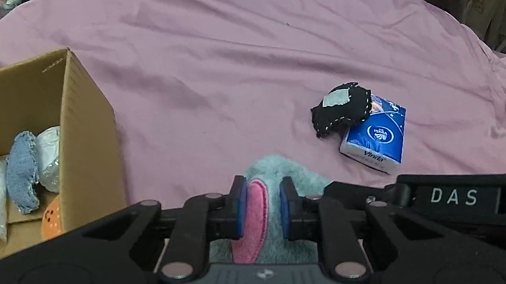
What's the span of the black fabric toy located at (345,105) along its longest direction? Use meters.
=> About 0.055 m
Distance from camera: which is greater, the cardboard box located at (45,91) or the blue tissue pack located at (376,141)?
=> The blue tissue pack
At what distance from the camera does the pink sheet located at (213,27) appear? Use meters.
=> About 0.310 m
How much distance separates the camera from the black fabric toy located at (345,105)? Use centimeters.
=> About 23.7 cm
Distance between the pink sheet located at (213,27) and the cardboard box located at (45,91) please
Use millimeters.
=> About 191 mm
